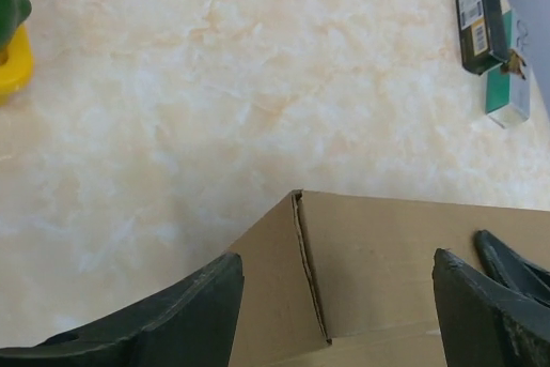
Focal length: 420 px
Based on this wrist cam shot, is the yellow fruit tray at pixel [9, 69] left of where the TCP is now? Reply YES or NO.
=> YES
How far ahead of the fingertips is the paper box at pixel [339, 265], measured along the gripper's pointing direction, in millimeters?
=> 12 millimeters
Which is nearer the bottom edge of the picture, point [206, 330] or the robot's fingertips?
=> point [206, 330]
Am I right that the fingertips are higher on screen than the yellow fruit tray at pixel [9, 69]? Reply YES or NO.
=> NO
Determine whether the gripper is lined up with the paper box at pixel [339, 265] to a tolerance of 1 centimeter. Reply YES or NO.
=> NO
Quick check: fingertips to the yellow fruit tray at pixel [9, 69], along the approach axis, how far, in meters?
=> 0.128 meters
